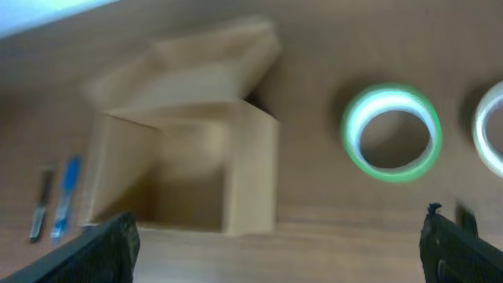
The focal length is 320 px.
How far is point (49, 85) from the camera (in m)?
0.62
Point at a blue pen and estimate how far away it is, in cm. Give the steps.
Position in the image: (72, 166)
Edges: (56, 243), (75, 156)
Apparent span = sqrt((75 - 56)^2 + (243 - 156)^2) = 89 px
True span ≈ 13.8 cm
Distance = focal length * true span / apparent span = 320 * 13.8 / 89 = 49.6 cm
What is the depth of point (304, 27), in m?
0.43
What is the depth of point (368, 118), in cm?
36.4
